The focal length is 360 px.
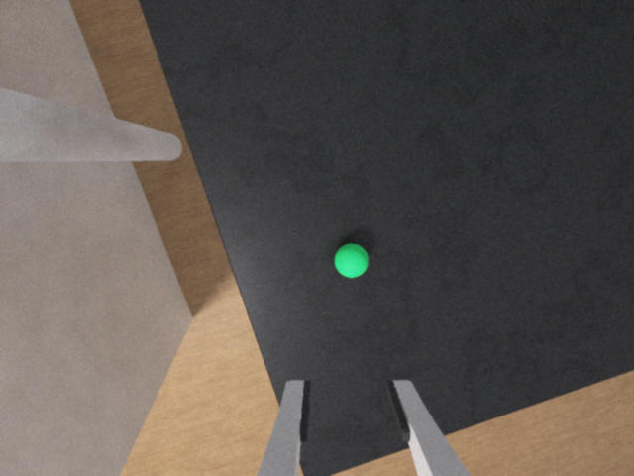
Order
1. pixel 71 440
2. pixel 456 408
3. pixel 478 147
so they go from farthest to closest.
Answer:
pixel 71 440 > pixel 456 408 > pixel 478 147

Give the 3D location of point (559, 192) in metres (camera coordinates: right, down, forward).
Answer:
(0.340, -0.063, 0.507)

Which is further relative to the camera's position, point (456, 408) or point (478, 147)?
point (456, 408)

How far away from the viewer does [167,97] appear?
47.38 inches

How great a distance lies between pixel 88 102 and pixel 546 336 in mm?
1240

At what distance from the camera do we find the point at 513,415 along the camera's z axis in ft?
5.50

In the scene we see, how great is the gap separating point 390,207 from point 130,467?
1633 mm

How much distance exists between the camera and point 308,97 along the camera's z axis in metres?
0.44

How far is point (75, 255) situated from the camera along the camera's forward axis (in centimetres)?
76.2

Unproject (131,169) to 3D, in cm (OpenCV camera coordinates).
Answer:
(-62.0, -23.0, 120.7)

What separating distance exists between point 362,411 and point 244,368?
1009 millimetres

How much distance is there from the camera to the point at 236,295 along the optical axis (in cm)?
137.7

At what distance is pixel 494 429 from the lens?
1679 mm

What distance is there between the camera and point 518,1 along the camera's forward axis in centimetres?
44.6

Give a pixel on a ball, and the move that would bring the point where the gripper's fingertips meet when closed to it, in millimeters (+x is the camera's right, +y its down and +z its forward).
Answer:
[351,260], offset (29, -31, 299)

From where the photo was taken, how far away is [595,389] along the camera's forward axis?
1708 mm

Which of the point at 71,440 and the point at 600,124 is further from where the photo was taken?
the point at 71,440

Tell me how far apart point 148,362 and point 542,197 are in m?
0.94
